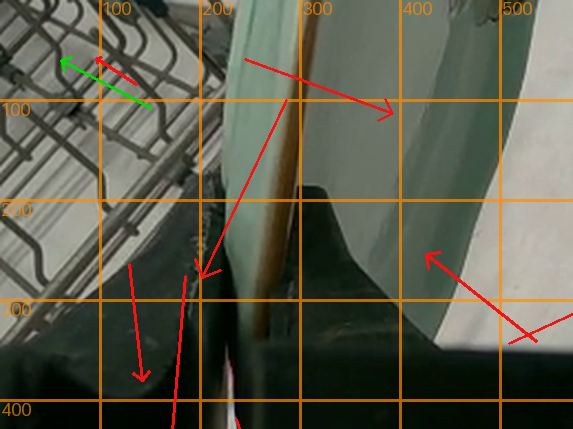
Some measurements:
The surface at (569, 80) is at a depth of 16 inches.
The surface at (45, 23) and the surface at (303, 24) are 20 inches apart.
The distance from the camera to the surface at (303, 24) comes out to 4 inches.
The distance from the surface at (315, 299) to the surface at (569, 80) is 14 inches.
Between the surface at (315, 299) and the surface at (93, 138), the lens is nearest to the surface at (315, 299).
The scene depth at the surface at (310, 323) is 3 inches.
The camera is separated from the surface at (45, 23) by 22 inches.
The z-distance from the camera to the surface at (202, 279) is 4 inches.
